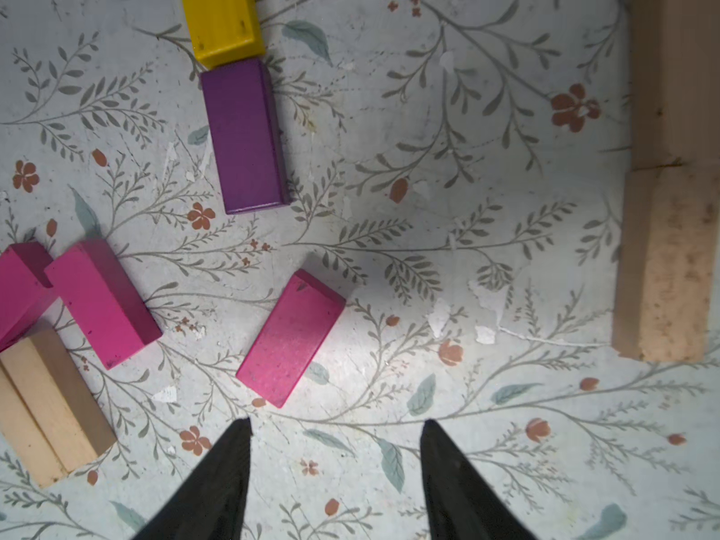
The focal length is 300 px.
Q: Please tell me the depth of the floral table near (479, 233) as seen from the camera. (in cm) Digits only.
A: 14.8
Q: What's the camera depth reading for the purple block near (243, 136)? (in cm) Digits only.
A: 13.3
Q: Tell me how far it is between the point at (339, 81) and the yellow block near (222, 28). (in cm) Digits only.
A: 5.4
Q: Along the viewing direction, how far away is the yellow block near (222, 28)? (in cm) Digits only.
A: 12.6
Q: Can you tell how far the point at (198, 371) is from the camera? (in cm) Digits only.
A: 16.7
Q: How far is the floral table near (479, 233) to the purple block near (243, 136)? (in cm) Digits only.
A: 11.7
